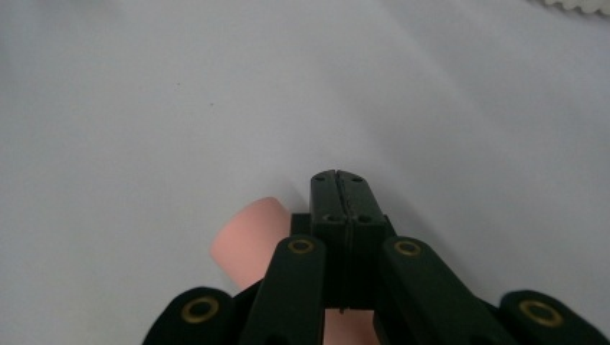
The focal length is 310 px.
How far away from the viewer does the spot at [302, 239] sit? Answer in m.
0.072 metres
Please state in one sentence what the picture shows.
The picture shows a black gripper positioned above a pink object on a pale surface.
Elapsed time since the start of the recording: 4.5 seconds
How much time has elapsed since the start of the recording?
The elapsed time is 4.5 seconds.
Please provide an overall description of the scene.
A black gripper with its jaws closed extends from the bottom edge of the view over a plain white or light grey surface. A smooth pink object with a rounded side lies partly hidden beneath the gripper. A small part of a pale item with a scalloped edge is visible in the top right corner.
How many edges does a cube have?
Twelve edges
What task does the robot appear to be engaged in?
Possibly picking up an object
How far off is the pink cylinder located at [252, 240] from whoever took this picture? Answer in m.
0.093 metres
